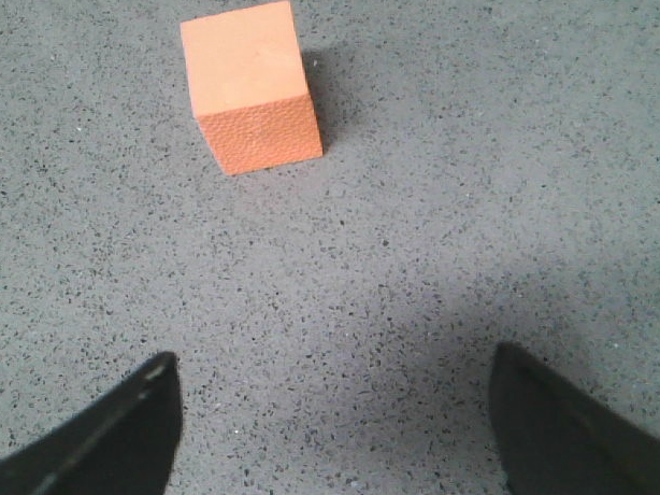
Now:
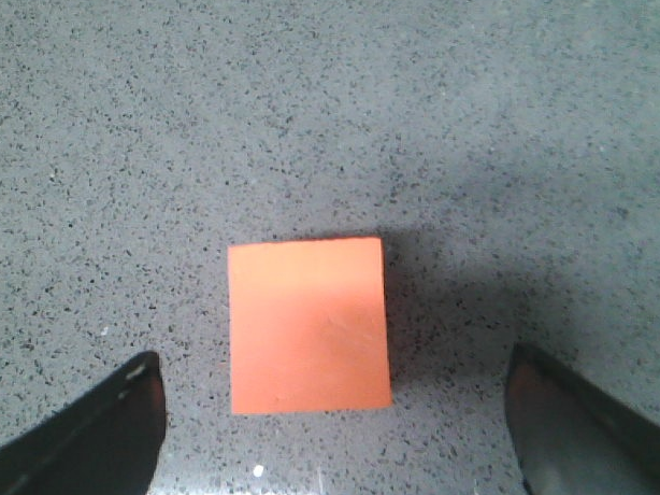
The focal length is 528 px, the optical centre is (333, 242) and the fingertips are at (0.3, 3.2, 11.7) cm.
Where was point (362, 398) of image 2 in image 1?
[285, 92]
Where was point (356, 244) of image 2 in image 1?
[272, 7]
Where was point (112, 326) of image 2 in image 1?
[107, 146]
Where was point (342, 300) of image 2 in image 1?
[265, 39]
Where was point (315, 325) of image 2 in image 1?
[247, 56]
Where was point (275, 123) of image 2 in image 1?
out of view
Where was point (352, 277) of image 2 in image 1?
[271, 25]
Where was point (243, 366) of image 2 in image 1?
[198, 88]
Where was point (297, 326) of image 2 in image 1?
[234, 59]
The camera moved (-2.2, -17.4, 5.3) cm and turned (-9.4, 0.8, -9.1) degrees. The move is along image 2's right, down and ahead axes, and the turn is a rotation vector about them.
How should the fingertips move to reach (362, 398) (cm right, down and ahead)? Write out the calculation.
Match in image 1: (285, 92)
Lens distortion: small
Without the rotation = (285, 92) rotated by (9.4, -0.8, 9.1) degrees = (307, -14)
Disparity in y = -14 - 398 = -412 px
Pixels from centre = -14 - 242 = -256 px
Depth = (focal length · move down - pixels from centre · move ahead) / disparity = (528 · (-17.4) - (-256) · 5.3) / (-412) = (-9187.2 - (-1356.8)) / (-412) = -7830.4 / (-412) = 19.0 cm
Right of the camera = (x - centre x) · depth / focal length = (362 - 333) · 19.0 / 528 = 1.0 cm
Down from the camera = (y - centre y) · depth / focal length = (398 - 242) · 19.0 / 528 = 5.6 cm
Offset = (right, down, depth) - fingertips = (1.0, 5.6, 19.0) - (0.3, 3.2, 11.7) = (0.7, 2.4, 7.3) cm
If I closed now, would that point be between the fingertips? no
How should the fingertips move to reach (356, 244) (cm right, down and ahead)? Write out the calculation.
Match in image 1: (272, 7)
Lens distortion: small
Without the rotation = (272, 7) rotated by (9.4, -0.8, 9.1) degrees = (307, -114)
Disparity in y = -114 - 244 = -358 px
Pixels from centre = -114 - 242 = -356 px
Depth = (focal length · move down - pixels from centre · move ahead) / disparity = (528 · (-17.4) - (-356) · 5.3) / (-358) = (-9187.2 - (-1886.8)) / (-358) = -7300.4 / (-358) = 20.4 cm
Right of the camera = (x - centre x) · depth / focal length = (356 - 333) · 20.4 / 528 = 0.9 cm
Down from the camera = (y - centre y) · depth / focal length = (244 - 242) · 20.4 / 528 = 0.1 cm
Offset = (right, down, depth) - fingertips = (0.9, 0.1, 20.4) - (0.3, 3.2, 11.7) = (0.6, -3.1, 8.7) cm
If I closed now, would that point be between the fingertips? no
